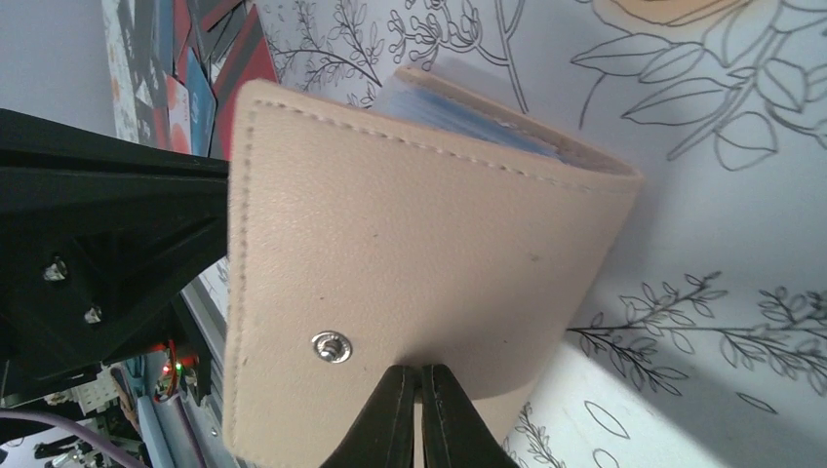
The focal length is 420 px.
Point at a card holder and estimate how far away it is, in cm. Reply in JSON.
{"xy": [423, 236], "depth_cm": 7.7}
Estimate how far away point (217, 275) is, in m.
0.311
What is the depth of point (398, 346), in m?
0.089
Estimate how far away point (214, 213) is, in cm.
13.4
